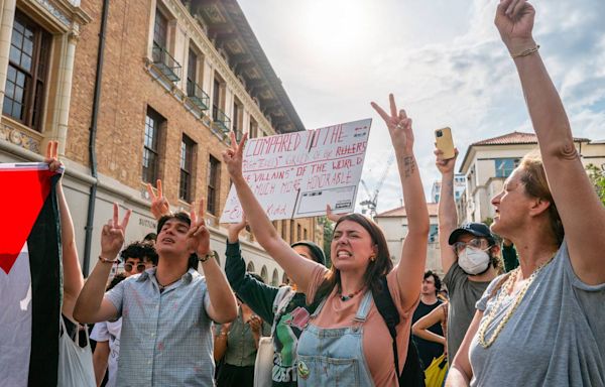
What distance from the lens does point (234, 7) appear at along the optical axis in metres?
17.9

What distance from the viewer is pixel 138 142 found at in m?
12.9

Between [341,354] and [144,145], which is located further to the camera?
[144,145]

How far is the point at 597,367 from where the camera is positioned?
1502mm

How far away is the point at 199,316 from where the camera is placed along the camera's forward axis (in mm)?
2910

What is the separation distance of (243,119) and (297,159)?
17.9m

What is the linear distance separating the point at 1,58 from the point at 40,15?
1.58 meters

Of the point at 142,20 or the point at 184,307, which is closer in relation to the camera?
the point at 184,307

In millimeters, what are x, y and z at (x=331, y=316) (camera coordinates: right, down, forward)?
(147, 631, 2424)

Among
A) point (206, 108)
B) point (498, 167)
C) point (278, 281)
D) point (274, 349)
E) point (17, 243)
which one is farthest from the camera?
point (498, 167)

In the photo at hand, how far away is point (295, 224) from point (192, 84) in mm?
16160

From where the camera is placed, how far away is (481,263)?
345 cm

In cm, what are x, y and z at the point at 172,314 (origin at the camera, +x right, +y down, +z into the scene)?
(-79, 74, 288)

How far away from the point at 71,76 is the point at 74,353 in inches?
354

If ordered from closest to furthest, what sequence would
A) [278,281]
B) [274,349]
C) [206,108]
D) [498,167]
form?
[274,349] → [206,108] → [278,281] → [498,167]

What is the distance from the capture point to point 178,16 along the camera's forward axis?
610 inches

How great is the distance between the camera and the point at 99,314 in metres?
2.92

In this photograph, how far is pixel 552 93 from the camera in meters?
1.59

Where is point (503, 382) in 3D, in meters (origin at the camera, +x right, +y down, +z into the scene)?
(0.68, 0.64, 1.61)

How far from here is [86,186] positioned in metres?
10.5

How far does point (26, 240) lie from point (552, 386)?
2641mm

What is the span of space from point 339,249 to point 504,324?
1.05 metres

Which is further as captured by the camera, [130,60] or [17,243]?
[130,60]
